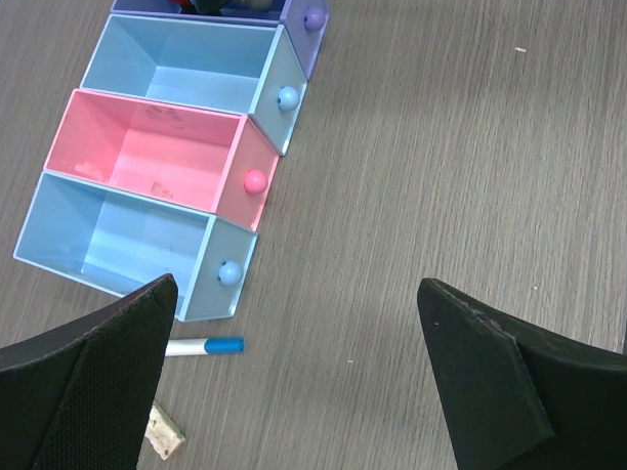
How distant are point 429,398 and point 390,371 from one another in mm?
32

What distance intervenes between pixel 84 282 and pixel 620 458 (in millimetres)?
315

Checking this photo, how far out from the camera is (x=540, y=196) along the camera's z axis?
0.981 ft

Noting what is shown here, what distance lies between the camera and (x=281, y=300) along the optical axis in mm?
327

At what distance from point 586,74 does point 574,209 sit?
11.0 cm

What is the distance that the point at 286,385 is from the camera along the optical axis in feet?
1.021

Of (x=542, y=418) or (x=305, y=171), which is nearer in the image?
(x=542, y=418)

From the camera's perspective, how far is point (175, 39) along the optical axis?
0.350 m

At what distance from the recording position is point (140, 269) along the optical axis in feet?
1.179

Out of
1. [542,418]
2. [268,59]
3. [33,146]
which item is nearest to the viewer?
[542,418]

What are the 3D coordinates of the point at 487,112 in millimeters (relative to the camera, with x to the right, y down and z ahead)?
(139, -99, 322)

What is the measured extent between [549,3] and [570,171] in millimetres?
147

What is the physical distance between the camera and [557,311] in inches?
11.01

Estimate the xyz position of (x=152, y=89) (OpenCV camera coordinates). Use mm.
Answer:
(-162, -146, 400)

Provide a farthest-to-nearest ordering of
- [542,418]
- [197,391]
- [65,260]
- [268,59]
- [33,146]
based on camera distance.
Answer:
[33,146]
[65,260]
[197,391]
[268,59]
[542,418]

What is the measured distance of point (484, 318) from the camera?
10.2 centimetres

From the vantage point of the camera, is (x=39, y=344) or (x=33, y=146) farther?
(x=33, y=146)

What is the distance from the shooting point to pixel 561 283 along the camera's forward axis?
0.929 feet

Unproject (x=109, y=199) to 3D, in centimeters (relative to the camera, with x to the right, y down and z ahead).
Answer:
(-19.5, -3.4, 38.0)

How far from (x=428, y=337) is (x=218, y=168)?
0.893ft

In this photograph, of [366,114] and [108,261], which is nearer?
[366,114]

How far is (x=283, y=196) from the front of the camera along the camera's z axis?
34.7 cm
